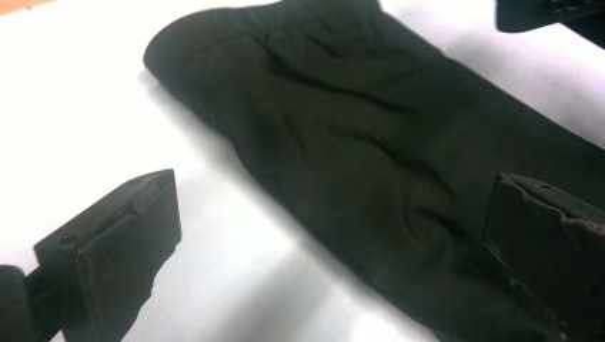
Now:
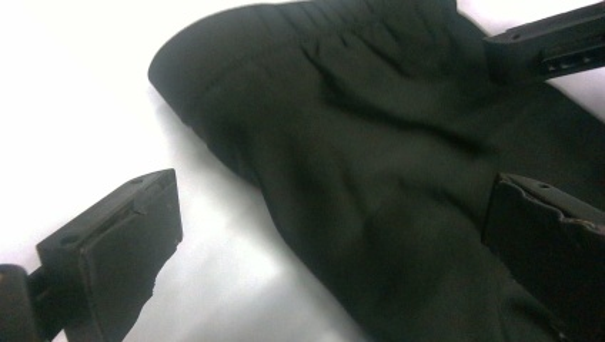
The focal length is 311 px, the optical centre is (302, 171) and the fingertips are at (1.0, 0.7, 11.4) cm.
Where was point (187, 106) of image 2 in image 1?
[172, 79]
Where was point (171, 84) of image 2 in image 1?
[159, 66]
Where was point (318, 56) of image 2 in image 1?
[268, 42]
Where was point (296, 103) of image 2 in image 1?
[252, 75]
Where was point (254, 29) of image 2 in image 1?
[220, 24]
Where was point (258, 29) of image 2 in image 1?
[223, 24]
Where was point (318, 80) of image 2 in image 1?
[268, 59]
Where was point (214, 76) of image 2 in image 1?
[191, 56]
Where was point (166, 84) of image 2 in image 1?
[155, 66]
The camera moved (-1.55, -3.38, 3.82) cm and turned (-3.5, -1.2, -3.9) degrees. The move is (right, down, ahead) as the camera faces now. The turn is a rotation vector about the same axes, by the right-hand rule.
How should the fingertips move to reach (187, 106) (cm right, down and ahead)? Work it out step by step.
Match in image 1: (172, 79)
Lens distortion: small
Corrected for the turn = (172, 79) rotated by (3.5, 1.2, 3.9) degrees = (184, 50)
Parallax in y = 50 - 106 = -56 px
Pixels from centre = 50 - 171 = -121 px
Depth = (focal length * move down - pixels from centre * move ahead) / parallax = (311 * (-3.38) - (-121) * 3.82) / (-56) = (-1051.18 - (-462.22)) / (-56) = -588.96 / (-56) = 10.5 cm
Right of the camera = (x - centre x) * depth / focal length = (187 - 302) * 10.5 / 311 = -3.9 cm
Down from the camera = (y - centre y) * depth / focal length = (106 - 171) * 10.5 / 311 = -2.2 cm
Offset = (right, down, depth) - fingertips = (-3.9, -2.2, 10.5) - (1.0, 0.7, 11.4) = (-4.9, -2.9, -0.9) cm
Would the fingertips close on that exact spot? no
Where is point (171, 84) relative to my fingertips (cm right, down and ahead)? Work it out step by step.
Match in image 1: (159, 66)
Lens distortion: small
Corrected for the turn = (159, 66) rotated by (3.5, 1.2, 3.9) degrees = (172, 36)
Parallax in y = 36 - 84 = -48 px
Pixels from centre = 36 - 171 = -135 px
Depth = (focal length * move down - pixels from centre * move ahead) / parallax = (311 * (-3.38) - (-135) * 3.82) / (-48) = (-1051.18 - (-515.7)) / (-48) = -535.48 / (-48) = 11.2 cm
Right of the camera = (x - centre x) * depth / focal length = (171 - 302) * 11.2 / 311 = -4.7 cm
Down from the camera = (y - centre y) * depth / focal length = (84 - 171) * 11.2 / 311 = -3.1 cm
Offset = (right, down, depth) - fingertips = (-4.7, -3.1, 11.2) - (1.0, 0.7, 11.4) = (-5.7, -3.8, -0.2) cm
Would the fingertips close on that exact spot? no
